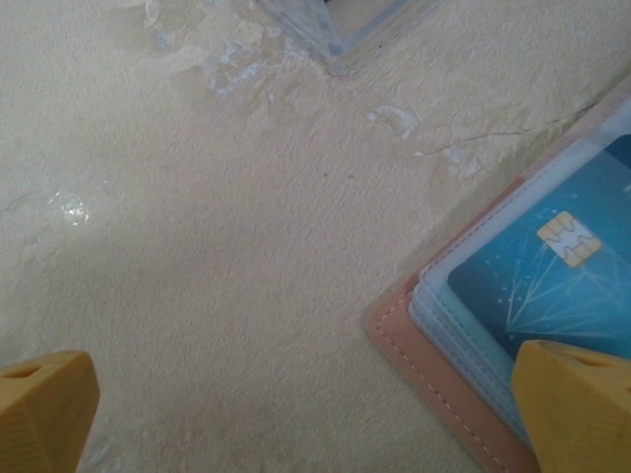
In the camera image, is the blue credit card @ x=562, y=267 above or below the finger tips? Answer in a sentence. In the camera image, the blue credit card @ x=562, y=267 is above the finger tips.
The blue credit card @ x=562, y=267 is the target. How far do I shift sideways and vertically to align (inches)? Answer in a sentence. Correction is 2.4 in right and 0.7 in up.
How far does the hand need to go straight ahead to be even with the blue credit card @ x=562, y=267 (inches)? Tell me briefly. 0.5 in from the fingertips.
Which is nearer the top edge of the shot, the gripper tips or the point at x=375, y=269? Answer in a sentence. The point at x=375, y=269 is closer to the top edge than the gripper tips.
